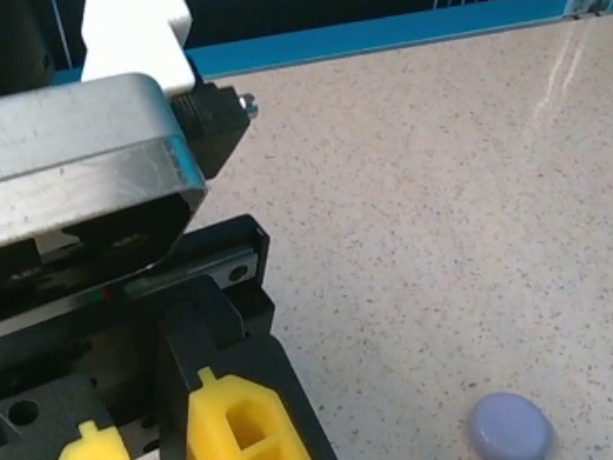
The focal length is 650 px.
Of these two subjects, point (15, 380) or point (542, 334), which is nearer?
point (15, 380)

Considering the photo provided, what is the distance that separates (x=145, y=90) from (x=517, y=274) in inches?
18.00

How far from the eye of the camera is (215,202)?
0.559 m

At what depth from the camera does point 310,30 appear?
75.9 centimetres

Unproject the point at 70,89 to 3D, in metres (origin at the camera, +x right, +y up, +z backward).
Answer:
(-0.037, 0.022, -0.100)

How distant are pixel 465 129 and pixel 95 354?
543 mm

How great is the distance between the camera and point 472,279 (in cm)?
51.2

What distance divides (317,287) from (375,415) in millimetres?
112

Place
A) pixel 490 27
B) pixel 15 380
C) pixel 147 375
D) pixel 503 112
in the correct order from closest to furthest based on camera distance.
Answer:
pixel 15 380
pixel 147 375
pixel 503 112
pixel 490 27

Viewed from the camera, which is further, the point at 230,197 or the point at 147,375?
the point at 230,197

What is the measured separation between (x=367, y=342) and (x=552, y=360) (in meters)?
0.130

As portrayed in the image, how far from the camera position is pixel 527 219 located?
0.560m

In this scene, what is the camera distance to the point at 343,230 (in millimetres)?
540

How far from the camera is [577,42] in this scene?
0.753 metres

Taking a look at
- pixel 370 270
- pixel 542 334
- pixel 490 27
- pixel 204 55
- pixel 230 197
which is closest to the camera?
pixel 542 334

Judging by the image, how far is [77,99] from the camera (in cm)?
10.0

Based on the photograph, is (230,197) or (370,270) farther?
(230,197)

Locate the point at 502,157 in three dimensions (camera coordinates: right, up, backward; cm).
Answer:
(17.8, 6.6, -61.3)

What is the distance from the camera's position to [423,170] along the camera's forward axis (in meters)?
0.596

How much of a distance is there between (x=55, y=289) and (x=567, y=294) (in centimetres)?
45.7

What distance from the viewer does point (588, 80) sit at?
70.3cm

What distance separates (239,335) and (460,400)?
323 mm

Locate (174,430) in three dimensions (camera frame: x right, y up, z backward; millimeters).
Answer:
(-34, -52, -164)
